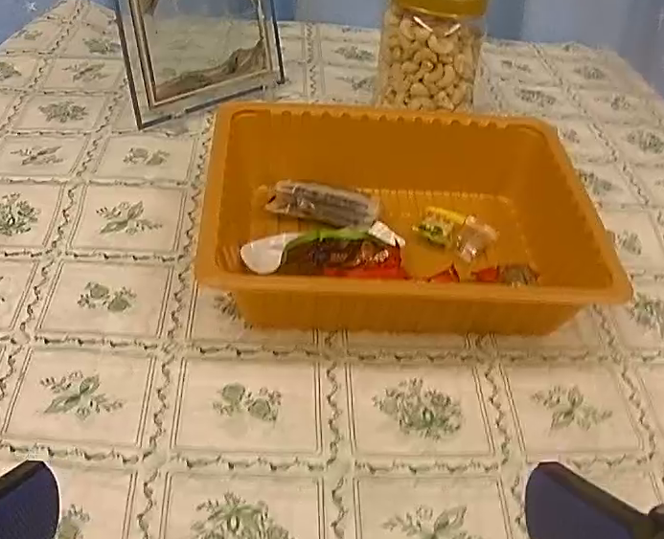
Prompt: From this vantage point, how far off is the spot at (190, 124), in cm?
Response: Approximately 64.1 cm

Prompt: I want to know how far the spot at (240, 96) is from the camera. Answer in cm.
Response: Approximately 67.9 cm

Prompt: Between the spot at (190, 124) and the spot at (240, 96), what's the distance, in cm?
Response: Approximately 6.7 cm

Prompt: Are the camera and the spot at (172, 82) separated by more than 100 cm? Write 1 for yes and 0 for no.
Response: 0

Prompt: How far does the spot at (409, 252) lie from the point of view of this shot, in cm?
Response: Approximately 52.8 cm

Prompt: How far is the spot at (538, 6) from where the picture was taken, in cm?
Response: Approximately 91.5 cm

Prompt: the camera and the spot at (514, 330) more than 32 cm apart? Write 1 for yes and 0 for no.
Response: 1

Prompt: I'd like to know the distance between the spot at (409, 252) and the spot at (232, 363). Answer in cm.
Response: Approximately 16.7 cm

